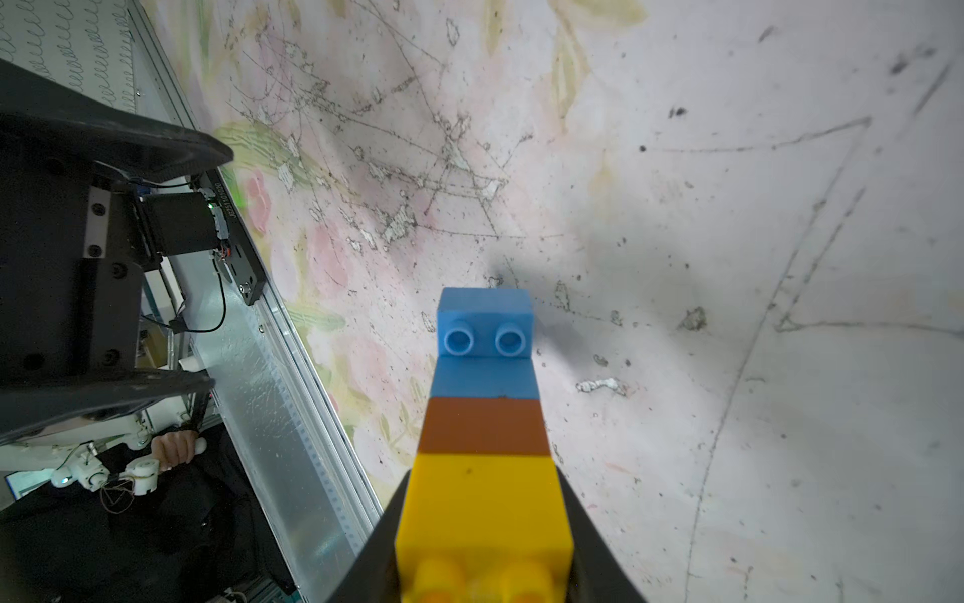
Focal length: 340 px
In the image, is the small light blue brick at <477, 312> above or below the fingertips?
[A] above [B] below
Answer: [A]
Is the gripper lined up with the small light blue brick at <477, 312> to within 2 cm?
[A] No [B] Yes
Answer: [A]
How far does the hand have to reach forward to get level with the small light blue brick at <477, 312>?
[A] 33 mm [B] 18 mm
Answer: [A]
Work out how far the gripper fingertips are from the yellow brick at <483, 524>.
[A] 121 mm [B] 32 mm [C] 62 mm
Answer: [B]
